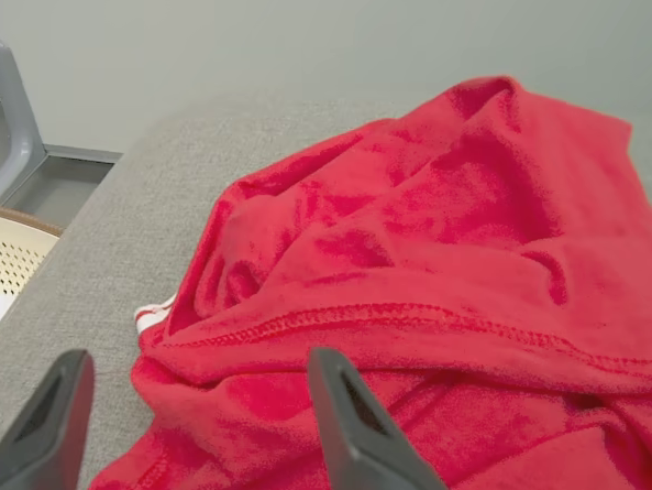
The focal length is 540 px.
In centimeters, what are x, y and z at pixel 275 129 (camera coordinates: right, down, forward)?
(-3.2, -7.0, 34.5)

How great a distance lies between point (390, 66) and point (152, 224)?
0.48 metres

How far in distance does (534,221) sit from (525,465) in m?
0.09

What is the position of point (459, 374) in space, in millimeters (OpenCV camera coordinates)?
(34, 34, 147)

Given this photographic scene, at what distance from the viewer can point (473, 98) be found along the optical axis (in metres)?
0.23

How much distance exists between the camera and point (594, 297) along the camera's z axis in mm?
164

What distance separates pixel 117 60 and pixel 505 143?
0.65 metres

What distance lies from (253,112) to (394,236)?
0.701ft

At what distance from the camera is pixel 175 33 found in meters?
0.69

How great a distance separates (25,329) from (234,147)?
0.541ft

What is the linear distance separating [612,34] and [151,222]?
0.56 meters

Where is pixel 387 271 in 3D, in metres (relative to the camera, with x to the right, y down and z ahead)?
(0.017, 0.008, 0.158)

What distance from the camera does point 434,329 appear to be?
145mm

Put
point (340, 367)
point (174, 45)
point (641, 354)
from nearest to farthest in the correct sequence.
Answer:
1. point (340, 367)
2. point (641, 354)
3. point (174, 45)

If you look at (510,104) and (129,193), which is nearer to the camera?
(510,104)

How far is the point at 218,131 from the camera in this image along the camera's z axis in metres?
0.35

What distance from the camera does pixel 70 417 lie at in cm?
7.6

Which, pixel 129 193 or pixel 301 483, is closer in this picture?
pixel 301 483

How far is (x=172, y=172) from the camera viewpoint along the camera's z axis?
316 millimetres

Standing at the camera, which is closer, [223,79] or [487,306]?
[487,306]

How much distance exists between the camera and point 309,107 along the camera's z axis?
37.1 cm

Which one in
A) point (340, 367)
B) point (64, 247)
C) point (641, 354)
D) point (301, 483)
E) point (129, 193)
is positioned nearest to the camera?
point (340, 367)

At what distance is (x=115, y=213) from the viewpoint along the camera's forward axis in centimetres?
28.8
